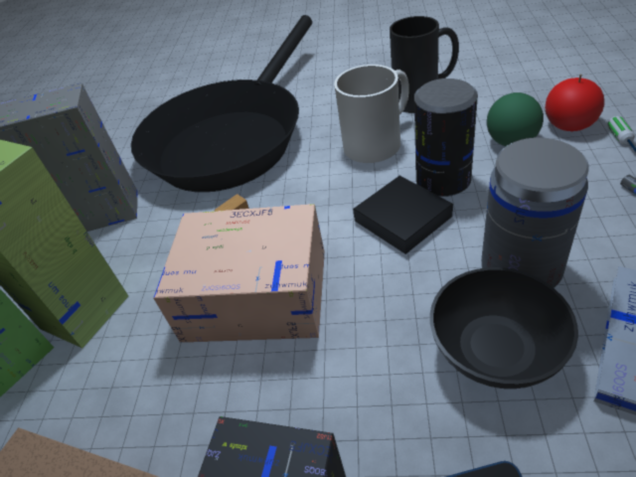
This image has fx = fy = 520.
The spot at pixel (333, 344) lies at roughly 494 mm from the camera.
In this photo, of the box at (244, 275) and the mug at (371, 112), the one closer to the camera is the box.
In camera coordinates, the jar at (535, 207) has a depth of 420 mm.
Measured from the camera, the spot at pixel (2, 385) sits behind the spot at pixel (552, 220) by 82 mm.
